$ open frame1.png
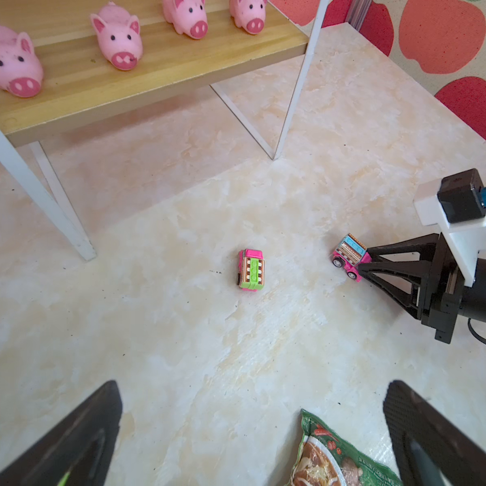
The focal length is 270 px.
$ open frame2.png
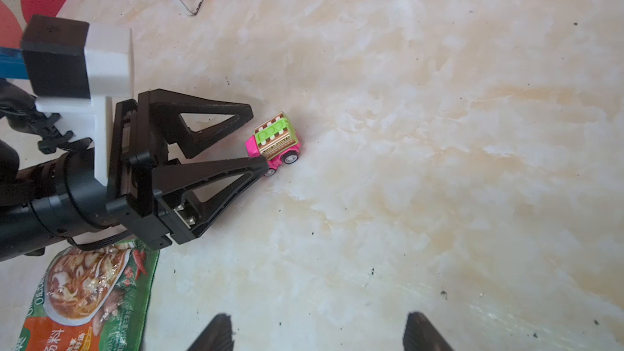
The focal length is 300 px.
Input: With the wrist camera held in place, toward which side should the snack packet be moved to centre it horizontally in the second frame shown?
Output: right
